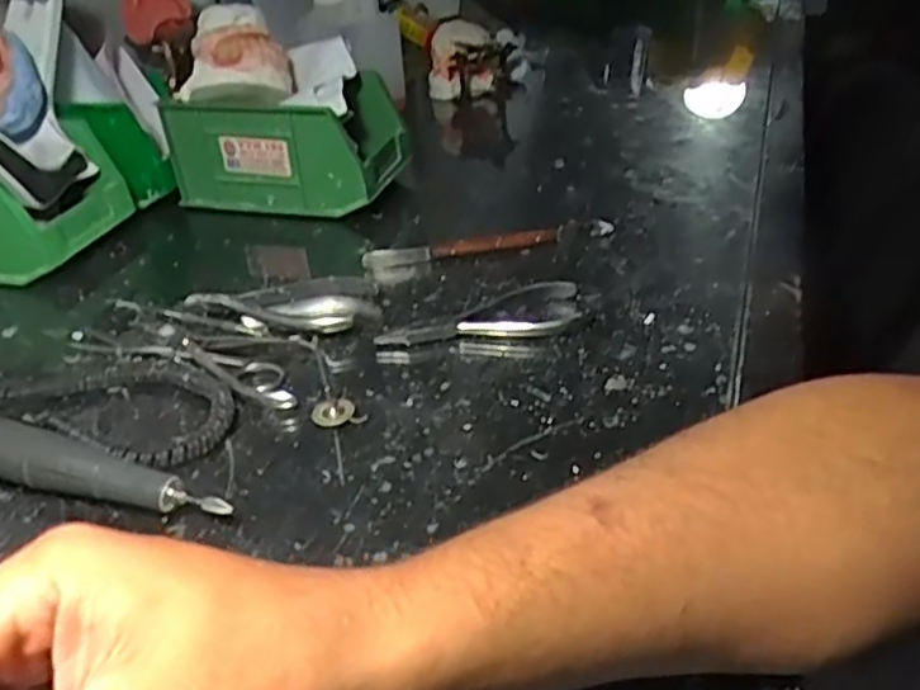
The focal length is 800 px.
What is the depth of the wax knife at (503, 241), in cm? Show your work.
Opposite edges: (361, 261), (614, 227)
Actual span across the line of sight: about 17.7 cm
Span in the image = sqrt((614 - 361)^2 + (261 - 227)^2) = 255 px
Depth = focal length * actual span / span in the image = 800 * 17.7 / 255 = 55.5 cm
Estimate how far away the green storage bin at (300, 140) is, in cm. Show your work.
Opposite edges: (173, 171), (409, 135)
Actual span across the line of sight: about 19.5 cm
Span in the image = sqrt((409 - 173)^2 + (171 - 135)^2) = 239 px
Depth = focal length * actual span / span in the image = 800 * 19.5 / 239 = 65.3 cm
